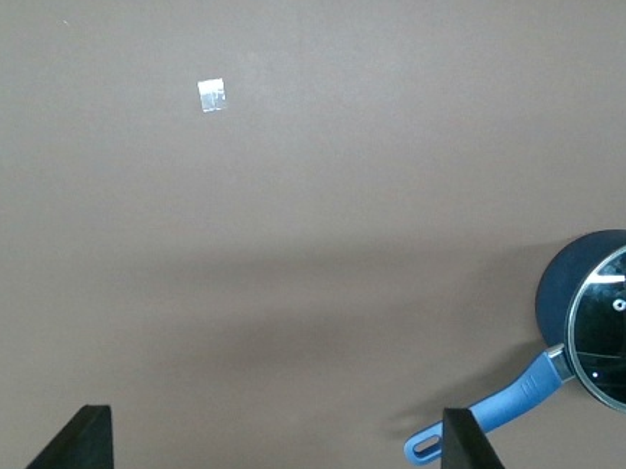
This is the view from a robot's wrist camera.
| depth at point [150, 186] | 568 millimetres |
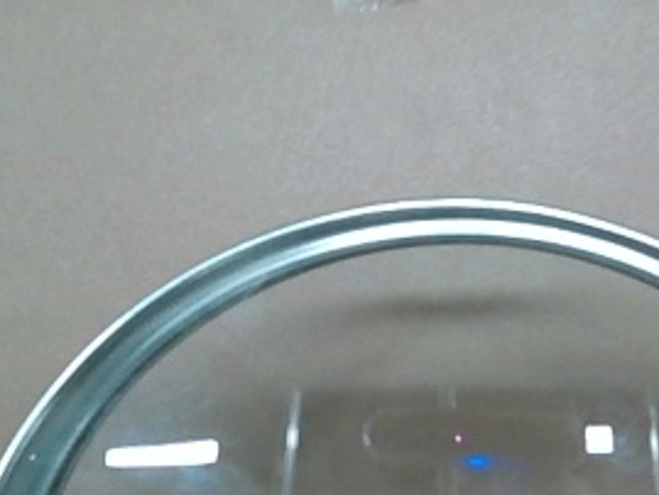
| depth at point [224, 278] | 186 millimetres |
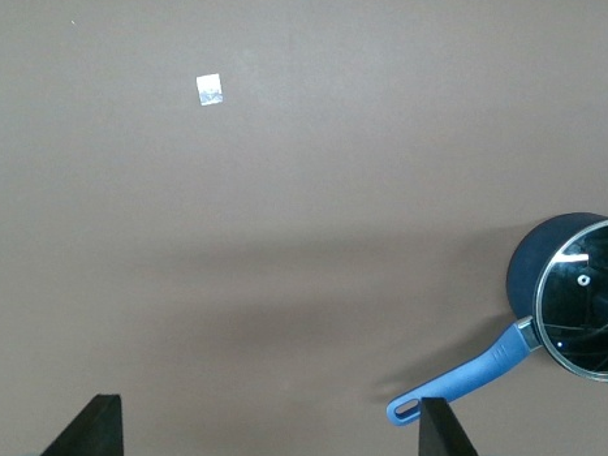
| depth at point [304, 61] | 540 millimetres |
